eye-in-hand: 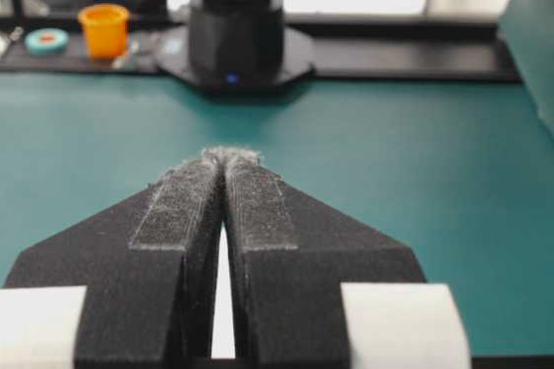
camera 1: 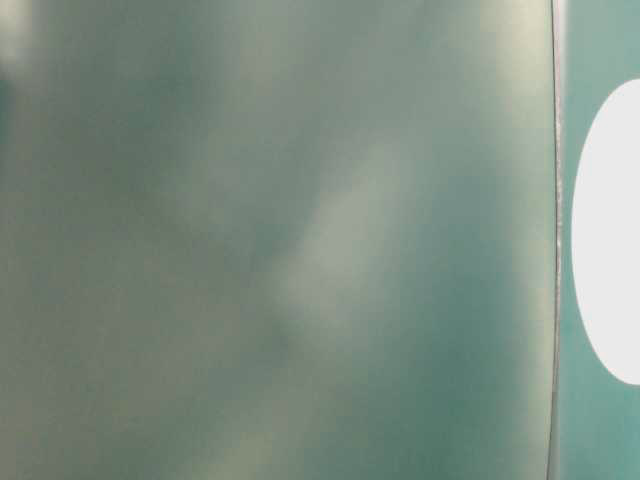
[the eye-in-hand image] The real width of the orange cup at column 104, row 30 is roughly 0.052 meters.
